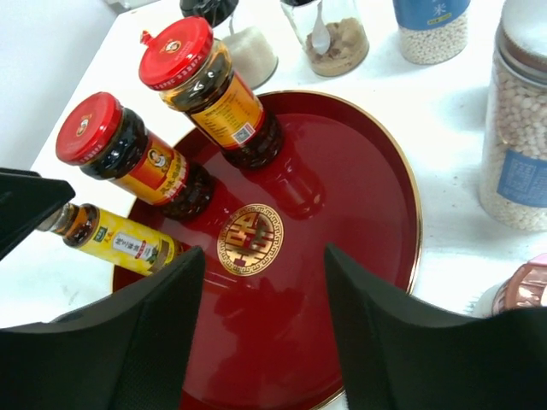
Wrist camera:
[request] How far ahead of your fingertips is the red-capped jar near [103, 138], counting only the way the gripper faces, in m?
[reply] 0.119 meters
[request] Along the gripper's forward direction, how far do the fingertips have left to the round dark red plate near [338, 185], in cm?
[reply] 12.2 centimeters
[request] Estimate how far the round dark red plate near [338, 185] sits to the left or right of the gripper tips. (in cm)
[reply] right by 6.1 centimeters
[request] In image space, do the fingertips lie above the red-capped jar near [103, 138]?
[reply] no
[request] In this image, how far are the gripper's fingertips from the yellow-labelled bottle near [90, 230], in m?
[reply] 0.178 meters
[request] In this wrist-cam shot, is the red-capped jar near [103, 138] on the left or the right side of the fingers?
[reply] left
